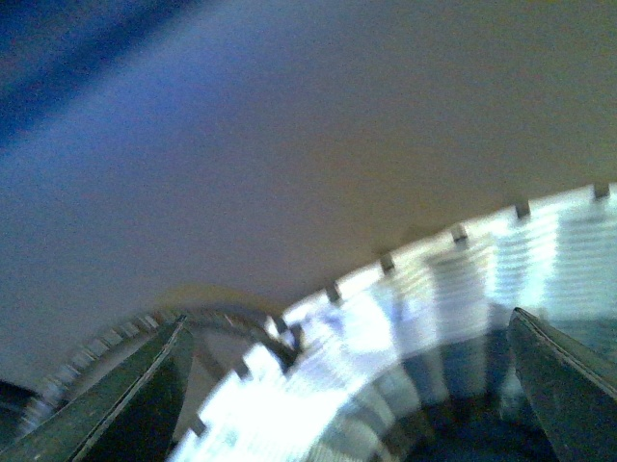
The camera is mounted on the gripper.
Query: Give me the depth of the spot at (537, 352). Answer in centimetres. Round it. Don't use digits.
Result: Nine centimetres.
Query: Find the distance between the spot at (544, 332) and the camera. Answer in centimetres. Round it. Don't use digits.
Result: Nine centimetres.
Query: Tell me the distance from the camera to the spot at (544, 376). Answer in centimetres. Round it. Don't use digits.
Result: Nine centimetres.
